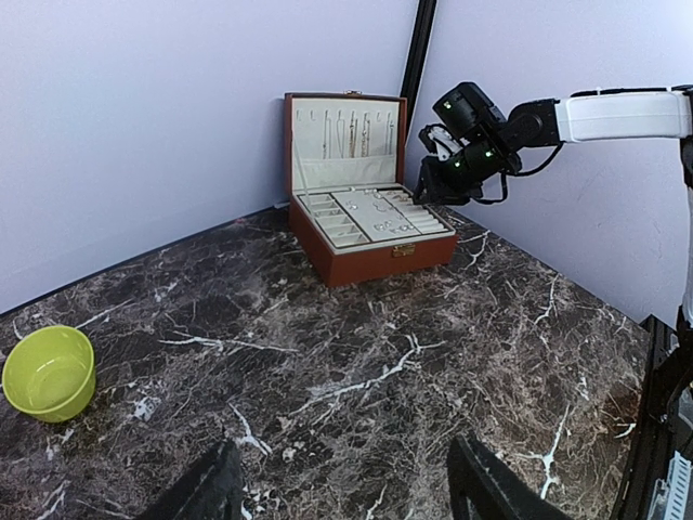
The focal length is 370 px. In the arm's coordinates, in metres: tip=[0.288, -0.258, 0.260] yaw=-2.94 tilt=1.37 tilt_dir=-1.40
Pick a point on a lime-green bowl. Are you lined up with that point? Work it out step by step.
Lime-green bowl: at (49, 373)
Where the gripper would land if lowered vertically: below the image
Error right in the image ≈ -0.298 m
Error up in the image ≈ 0.141 m
Image right, in the arm's axes = (cos(yaw), sin(yaw)) = (cos(-2.94), sin(-2.94)) = (-0.980, -0.200)
Image up, in the arm's axes = (-sin(yaw), cos(yaw)) = (0.200, -0.980)
Move = error right × image right + error up × image up = -0.298 × (-0.980, -0.200) + 0.141 × (0.200, -0.980) = (0.320, -0.079) m
New position = tip + move = (0.288, -0.258) + (0.320, -0.079) = (0.608, -0.337) m
Length of the move = √(0.320² + (-0.079)²) = 0.330 m
Lined up (within 0.02 m)? 0.330 ≥ 0.02, so no
